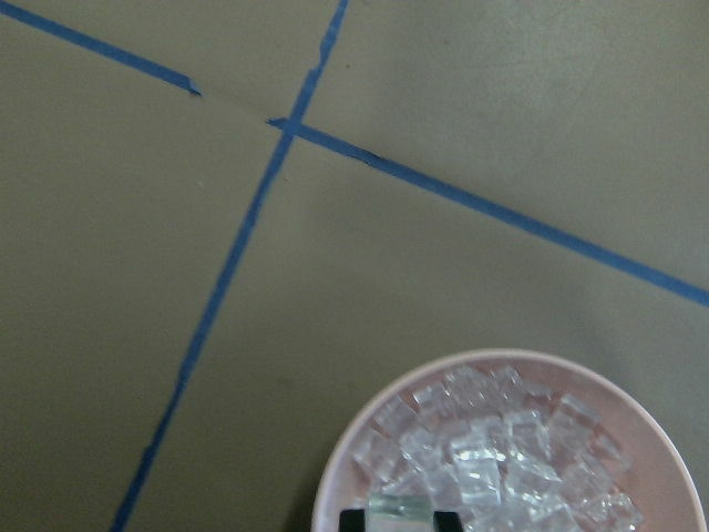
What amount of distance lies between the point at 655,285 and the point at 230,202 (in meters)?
0.31

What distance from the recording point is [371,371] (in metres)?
0.37

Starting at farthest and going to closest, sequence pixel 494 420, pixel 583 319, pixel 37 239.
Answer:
pixel 37 239
pixel 583 319
pixel 494 420

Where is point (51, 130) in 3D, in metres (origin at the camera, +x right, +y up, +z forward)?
(-0.233, 0.103, 0.391)

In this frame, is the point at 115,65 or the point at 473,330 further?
the point at 115,65

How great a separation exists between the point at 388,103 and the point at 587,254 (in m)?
0.18

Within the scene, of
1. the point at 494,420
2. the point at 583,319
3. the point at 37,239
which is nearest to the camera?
the point at 494,420

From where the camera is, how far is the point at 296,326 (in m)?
0.37

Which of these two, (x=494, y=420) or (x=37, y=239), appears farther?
(x=37, y=239)

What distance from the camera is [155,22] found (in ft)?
1.29

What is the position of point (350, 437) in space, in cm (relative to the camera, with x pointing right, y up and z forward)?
(-0.3, -9.1, 26.9)

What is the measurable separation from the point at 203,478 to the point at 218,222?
185 mm

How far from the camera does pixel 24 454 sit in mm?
376

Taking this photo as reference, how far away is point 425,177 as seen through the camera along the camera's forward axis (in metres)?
0.37

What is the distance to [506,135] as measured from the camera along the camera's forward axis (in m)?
0.37

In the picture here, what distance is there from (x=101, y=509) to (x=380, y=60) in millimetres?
386

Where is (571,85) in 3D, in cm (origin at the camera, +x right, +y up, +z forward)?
(15.6, 12.9, 37.1)

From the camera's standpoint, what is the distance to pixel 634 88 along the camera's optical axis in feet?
1.21

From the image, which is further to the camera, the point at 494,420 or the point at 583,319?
the point at 583,319

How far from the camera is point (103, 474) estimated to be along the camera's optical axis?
14.63 inches

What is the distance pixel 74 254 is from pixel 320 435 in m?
0.23

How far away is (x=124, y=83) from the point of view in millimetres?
390

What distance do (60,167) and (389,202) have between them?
0.25 meters
